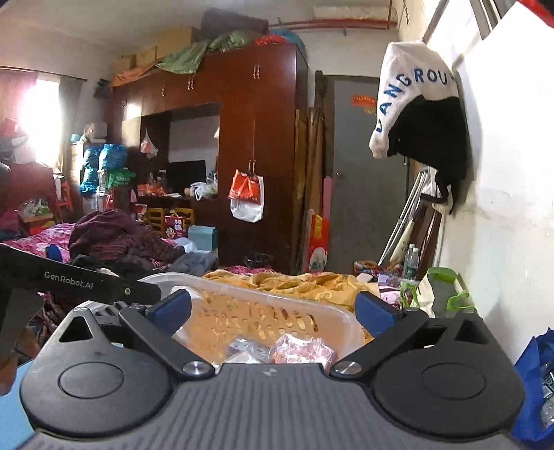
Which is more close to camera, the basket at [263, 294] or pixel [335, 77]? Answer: the basket at [263, 294]
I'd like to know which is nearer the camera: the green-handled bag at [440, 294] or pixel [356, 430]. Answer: pixel [356, 430]
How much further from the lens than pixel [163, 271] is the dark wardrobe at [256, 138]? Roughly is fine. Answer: approx. 1.1 m
